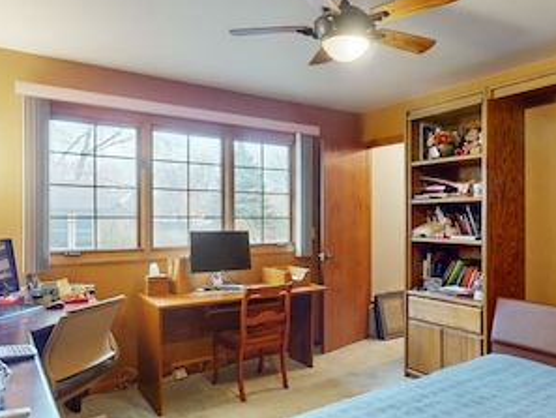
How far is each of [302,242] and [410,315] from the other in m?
1.20

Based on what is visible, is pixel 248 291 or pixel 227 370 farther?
pixel 227 370

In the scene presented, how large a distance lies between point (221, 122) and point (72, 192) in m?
1.27

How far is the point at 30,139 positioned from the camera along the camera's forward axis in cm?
321

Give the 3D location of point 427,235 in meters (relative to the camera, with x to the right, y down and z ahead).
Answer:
(1.24, 0.22, 3.65)

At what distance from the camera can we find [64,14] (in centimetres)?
263

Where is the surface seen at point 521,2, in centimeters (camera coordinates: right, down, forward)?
(127, -106, 227)

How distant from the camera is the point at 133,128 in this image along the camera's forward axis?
12.1 feet

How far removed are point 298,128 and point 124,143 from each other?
1508mm

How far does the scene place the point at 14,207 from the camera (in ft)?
10.6

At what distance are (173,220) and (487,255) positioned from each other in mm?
2450

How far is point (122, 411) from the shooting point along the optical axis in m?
3.12

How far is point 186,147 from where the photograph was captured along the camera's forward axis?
3916 mm

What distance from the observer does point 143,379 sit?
11.2 ft

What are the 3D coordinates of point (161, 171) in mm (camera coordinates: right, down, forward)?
(-908, -298, 3809)

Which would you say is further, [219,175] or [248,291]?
[219,175]

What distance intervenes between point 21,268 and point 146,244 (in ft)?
2.74

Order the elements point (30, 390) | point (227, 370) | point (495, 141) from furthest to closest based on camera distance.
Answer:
point (227, 370), point (495, 141), point (30, 390)

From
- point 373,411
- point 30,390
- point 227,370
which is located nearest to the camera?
point 30,390

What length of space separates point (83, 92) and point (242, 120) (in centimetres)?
123

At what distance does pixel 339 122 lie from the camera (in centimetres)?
462

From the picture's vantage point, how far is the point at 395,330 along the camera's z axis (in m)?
4.86
